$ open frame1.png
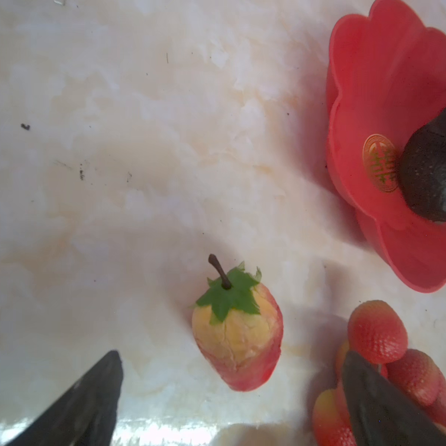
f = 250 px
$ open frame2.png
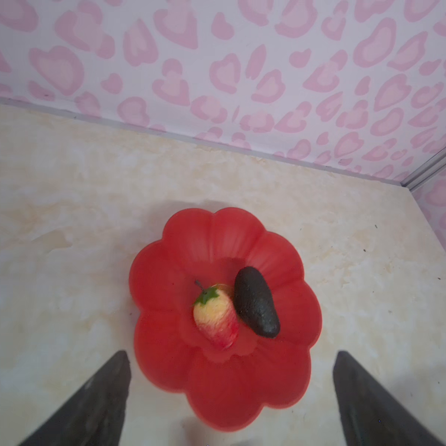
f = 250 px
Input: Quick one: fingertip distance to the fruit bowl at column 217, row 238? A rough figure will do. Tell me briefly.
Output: Looks like 29 cm.
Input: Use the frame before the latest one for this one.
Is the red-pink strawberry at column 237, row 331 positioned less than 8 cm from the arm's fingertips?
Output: Yes
